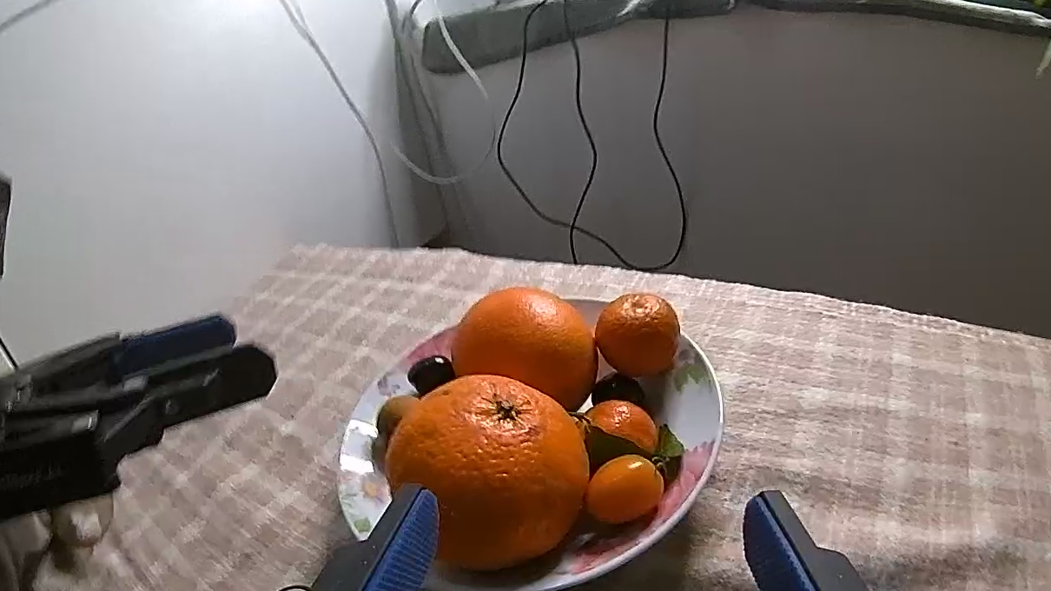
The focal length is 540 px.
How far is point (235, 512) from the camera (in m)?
0.25
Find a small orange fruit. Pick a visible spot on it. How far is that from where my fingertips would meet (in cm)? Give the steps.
Where the fingertips would meet: pixel (590, 505), depth: about 12.9 cm
Small orange fruit: pixel (637, 328), depth: about 23.7 cm
Forward = object depth - fingertip depth = 23.7 - 12.9 = 10.8 cm
Right of the fingertips: about 2.2 cm
Down from the fingertips: about -4.9 cm
Distance = sqrt(forward^2 + right^2 + down^2) = sqrt(10.8^2 + 2.2^2 + (-4.9)^2) = 12.1 cm
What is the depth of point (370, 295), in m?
0.42
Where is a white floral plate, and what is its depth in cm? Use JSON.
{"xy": [686, 399], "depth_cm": 23.9}
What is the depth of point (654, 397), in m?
0.25
